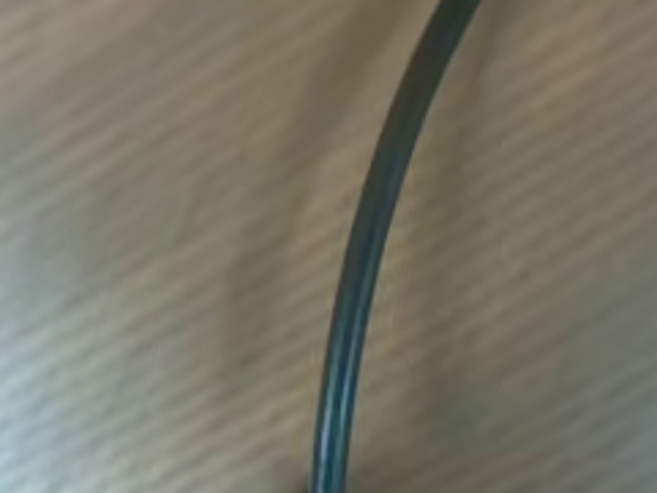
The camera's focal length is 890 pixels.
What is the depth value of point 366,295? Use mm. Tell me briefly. 90 mm, roughly.
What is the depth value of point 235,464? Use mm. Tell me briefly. 95 mm, roughly.
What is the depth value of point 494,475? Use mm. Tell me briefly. 94 mm, roughly.
